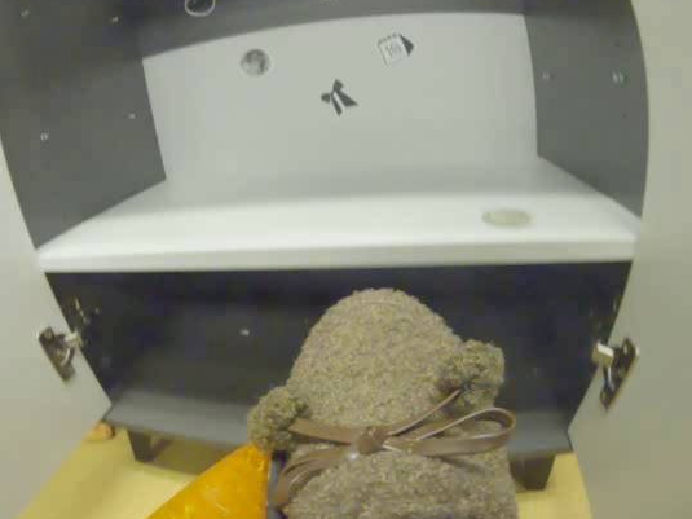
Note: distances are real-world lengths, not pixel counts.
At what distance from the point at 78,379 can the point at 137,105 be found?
0.390 metres

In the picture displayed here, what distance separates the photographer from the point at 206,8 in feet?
1.379

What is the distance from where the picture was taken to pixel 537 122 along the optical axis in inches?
17.45

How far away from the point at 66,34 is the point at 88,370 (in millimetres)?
405

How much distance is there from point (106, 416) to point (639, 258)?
0.474 metres

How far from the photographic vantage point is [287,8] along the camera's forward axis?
1.371 ft

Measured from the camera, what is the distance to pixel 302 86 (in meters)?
0.465

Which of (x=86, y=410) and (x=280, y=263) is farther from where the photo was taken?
(x=86, y=410)

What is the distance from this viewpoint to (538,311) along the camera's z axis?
0.449 m

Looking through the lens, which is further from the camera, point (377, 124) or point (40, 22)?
point (377, 124)

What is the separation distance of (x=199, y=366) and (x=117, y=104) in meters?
0.367

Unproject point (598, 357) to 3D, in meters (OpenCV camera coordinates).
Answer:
(0.181, 0.075, 0.246)

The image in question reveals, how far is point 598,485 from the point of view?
21.5 centimetres

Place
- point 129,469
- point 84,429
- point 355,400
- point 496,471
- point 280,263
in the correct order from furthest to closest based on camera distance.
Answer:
1. point 129,469
2. point 84,429
3. point 280,263
4. point 355,400
5. point 496,471

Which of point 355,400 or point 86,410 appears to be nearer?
point 355,400

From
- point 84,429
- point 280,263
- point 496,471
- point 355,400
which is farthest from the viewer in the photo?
point 84,429

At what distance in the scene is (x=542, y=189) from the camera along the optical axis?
331 millimetres

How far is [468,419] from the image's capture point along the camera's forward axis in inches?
3.76

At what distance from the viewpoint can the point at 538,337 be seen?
0.415 meters

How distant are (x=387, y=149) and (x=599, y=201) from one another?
274 millimetres

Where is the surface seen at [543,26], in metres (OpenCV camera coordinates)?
(0.221, -0.279, 0.336)

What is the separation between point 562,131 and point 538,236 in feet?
0.717

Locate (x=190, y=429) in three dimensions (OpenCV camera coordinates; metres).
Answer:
(-0.136, 0.174, 0.324)
